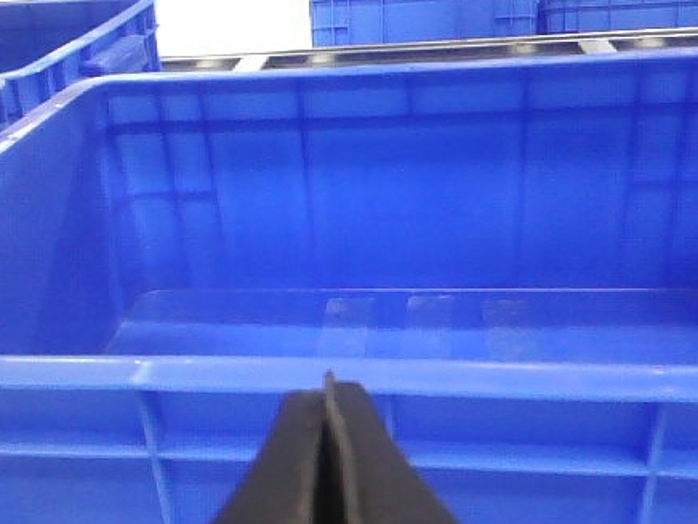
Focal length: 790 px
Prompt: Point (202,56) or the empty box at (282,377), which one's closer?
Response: The empty box at (282,377) is the nearer one.

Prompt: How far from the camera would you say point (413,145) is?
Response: Somewhere near 19.7 in.

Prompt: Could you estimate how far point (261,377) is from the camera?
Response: I'd estimate 8.5 in.

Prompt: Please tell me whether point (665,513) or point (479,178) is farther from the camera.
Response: Looks like point (479,178).

